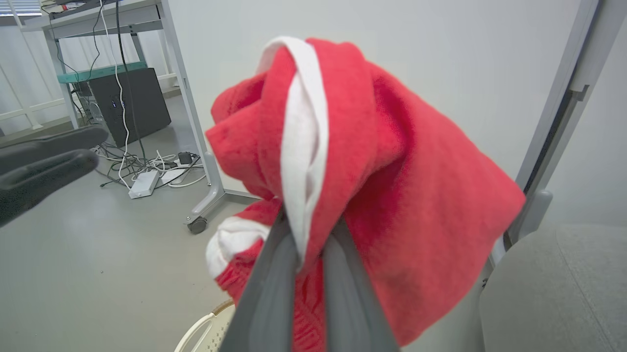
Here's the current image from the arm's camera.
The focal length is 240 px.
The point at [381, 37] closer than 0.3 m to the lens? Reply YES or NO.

NO

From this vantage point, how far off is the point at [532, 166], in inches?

Roughly 22.4 in.

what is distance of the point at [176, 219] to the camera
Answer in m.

The point at [176, 219] sits about 0.947 m away.

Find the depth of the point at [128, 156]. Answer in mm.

1469 mm or so.

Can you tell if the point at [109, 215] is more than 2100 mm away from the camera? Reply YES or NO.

NO

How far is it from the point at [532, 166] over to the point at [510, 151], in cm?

approx 7.2 cm

